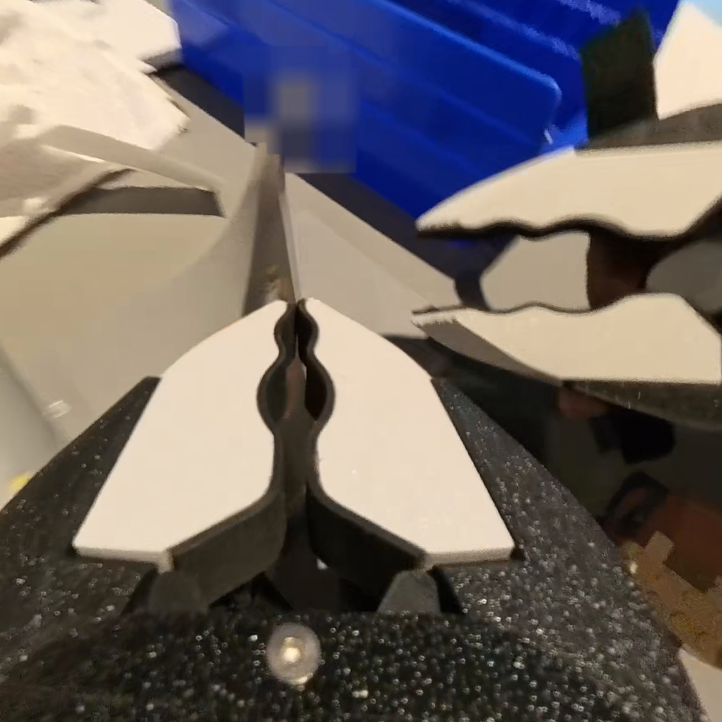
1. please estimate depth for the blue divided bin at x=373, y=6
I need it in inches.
approximately 8.5 in
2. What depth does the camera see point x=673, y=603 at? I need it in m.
approximately 0.160 m
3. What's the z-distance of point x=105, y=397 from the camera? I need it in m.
approximately 0.179 m
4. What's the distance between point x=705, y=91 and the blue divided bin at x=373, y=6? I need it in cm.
approximately 32.3 cm
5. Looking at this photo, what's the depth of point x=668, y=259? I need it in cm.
approximately 17.8 cm
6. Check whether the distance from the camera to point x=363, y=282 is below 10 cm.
no
